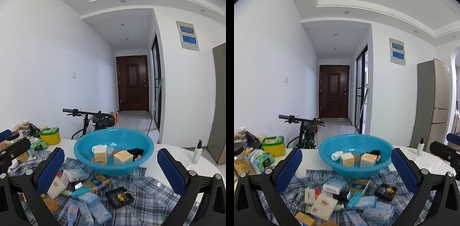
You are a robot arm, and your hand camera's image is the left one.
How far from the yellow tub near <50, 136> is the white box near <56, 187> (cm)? 40.1
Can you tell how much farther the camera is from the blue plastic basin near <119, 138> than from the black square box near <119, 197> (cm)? 34.0
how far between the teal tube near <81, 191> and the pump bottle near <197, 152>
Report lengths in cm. 47.6
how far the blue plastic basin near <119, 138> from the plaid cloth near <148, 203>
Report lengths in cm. 38.3
